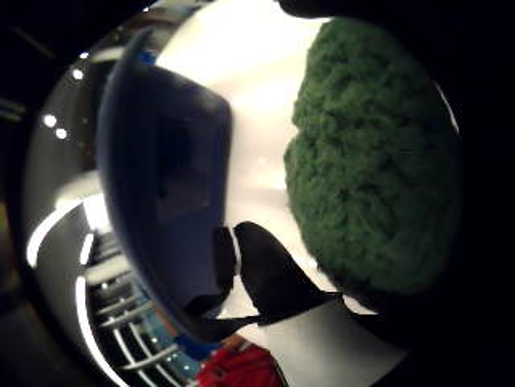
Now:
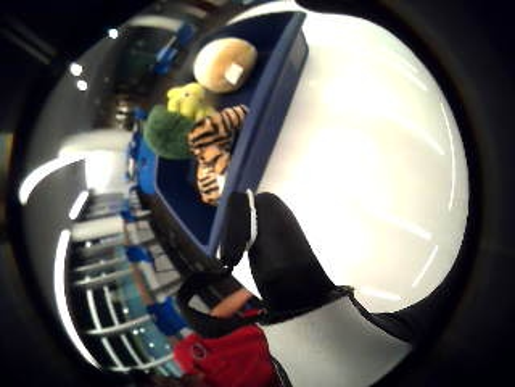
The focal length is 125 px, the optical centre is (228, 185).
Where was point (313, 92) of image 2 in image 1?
[258, 209]
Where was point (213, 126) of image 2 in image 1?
moved
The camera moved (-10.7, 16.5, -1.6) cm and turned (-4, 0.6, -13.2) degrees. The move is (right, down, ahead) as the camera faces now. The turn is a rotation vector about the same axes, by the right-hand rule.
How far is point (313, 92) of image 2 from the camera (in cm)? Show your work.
In image 1: (258, 209)
Lens distortion: too large to triangulate
Estimated depth ~ 13.9 cm
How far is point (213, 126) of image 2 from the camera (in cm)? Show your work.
In image 1: it moved, so can't triangulate
Estimated depth ~ 16.1 cm
